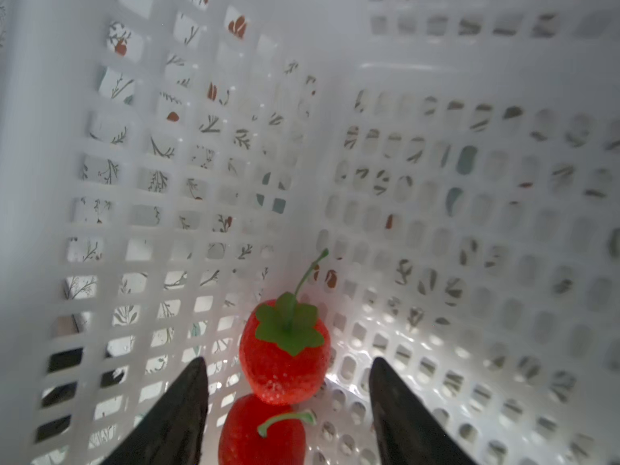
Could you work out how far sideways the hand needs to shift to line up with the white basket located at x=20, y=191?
Roughly 6.2 cm left for the white basket located at x=20, y=191.
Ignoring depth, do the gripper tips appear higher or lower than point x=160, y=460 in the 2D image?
In the 2D image, the gripper tips appear higher than point x=160, y=460.
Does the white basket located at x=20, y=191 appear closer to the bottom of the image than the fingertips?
No.
